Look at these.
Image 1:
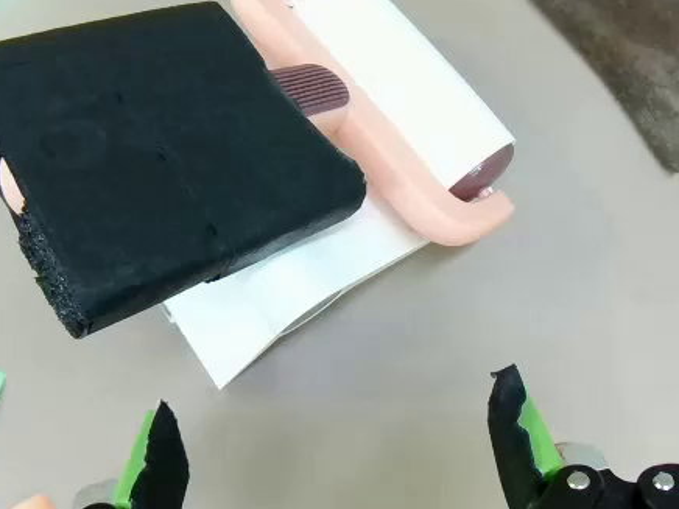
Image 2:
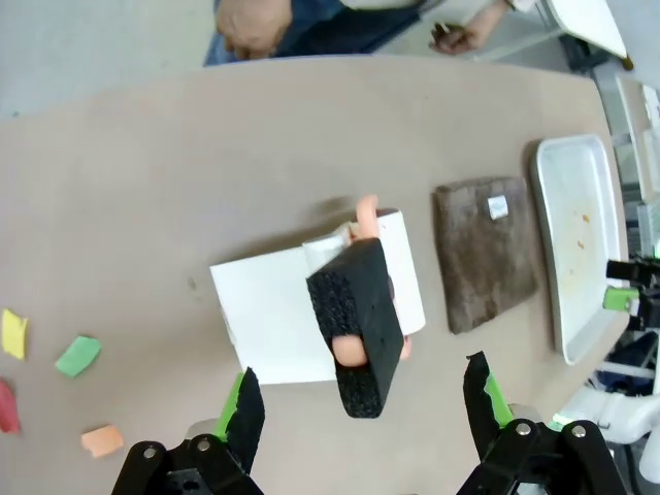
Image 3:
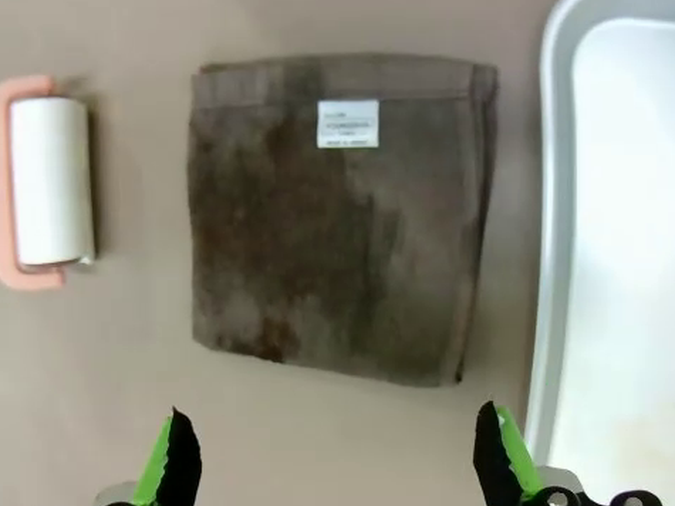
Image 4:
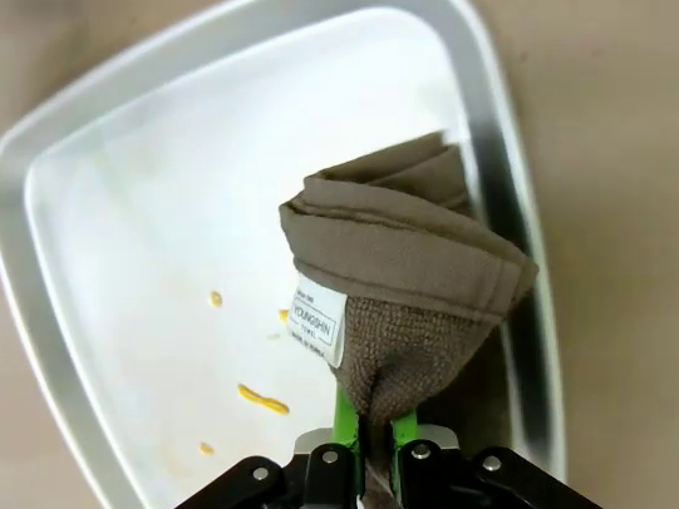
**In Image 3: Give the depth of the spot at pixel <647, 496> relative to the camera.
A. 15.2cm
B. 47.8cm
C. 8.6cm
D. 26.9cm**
C.

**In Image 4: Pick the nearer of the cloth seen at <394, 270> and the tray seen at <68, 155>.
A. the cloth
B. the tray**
A.

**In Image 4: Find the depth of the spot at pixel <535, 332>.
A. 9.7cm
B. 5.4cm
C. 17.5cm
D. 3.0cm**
C.

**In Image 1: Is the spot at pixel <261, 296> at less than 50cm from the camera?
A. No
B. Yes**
B.

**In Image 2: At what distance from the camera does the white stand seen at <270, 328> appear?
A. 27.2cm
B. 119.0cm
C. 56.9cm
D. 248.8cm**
A.

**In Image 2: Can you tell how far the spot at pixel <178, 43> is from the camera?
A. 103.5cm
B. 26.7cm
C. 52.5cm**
A.

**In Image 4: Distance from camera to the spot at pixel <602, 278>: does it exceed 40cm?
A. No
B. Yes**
A.

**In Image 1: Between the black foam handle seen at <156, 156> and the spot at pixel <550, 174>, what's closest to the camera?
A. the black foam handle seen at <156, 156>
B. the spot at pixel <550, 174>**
A.

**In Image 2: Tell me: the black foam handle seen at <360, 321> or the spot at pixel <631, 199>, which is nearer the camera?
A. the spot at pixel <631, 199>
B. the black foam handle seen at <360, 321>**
B.

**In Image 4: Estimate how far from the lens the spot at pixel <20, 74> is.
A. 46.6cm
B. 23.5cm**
B.

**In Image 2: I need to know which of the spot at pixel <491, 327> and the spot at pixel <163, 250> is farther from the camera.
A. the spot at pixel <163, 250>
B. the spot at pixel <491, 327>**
B.

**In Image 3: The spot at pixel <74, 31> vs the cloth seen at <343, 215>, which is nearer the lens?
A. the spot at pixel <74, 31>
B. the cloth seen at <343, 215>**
B.

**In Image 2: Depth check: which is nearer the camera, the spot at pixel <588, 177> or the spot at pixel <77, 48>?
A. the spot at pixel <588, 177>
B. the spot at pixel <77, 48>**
A.

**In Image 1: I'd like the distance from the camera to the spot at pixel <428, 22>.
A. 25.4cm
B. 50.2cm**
A.

